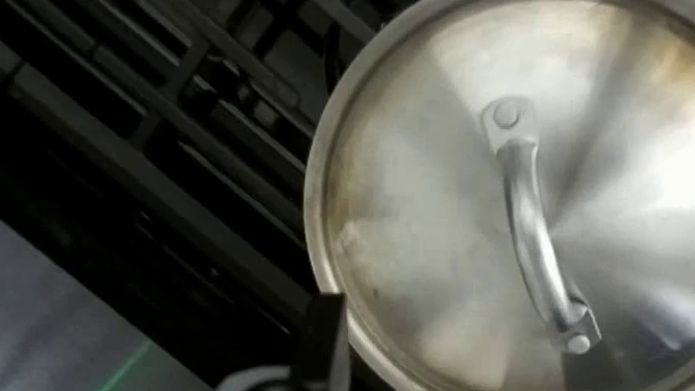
Prompt: Length of the straight line joining point column 480, row 146 and the silver lid @ column 582, row 195? (Use "none" if it's out of view.)
Response: 3.9 centimeters

